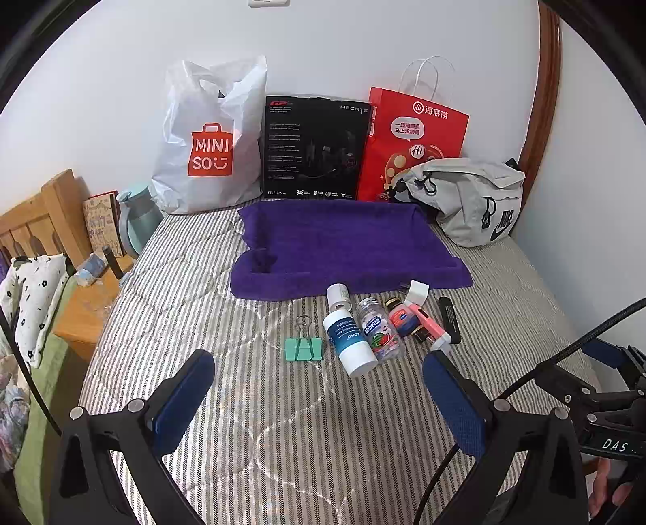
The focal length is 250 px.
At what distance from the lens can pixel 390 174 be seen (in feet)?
1.646

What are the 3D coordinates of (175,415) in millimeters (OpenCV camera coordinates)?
(-51, 51, 62)

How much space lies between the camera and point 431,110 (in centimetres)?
41.4

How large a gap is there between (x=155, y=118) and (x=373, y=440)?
72.5cm

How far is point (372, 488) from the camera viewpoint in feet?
0.519

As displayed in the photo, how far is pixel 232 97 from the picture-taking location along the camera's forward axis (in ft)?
1.240

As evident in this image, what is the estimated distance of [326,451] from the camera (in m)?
0.188

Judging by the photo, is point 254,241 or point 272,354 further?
point 254,241

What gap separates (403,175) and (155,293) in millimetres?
525

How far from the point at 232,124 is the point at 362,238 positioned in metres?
0.321

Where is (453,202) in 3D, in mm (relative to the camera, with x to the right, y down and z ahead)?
(264, -126, 446)

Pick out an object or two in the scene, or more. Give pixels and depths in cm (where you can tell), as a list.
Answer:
- purple towel [343, 247]: 42.5 cm
- wooden bedside stand [86, 307]
- pale teal jug [136, 218]: 44.9 cm
- white plastic MINISO shopping bag [209, 141]: 37.7 cm
- mint-green binder clip [304, 348]: 26.9 cm
- clear candy bottle [379, 330]

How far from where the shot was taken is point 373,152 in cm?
47.8

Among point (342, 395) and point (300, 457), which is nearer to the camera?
point (300, 457)

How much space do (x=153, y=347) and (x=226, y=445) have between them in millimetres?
158

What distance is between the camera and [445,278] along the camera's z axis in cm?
36.4

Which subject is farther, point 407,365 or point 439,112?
point 439,112

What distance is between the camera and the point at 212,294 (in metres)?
0.327
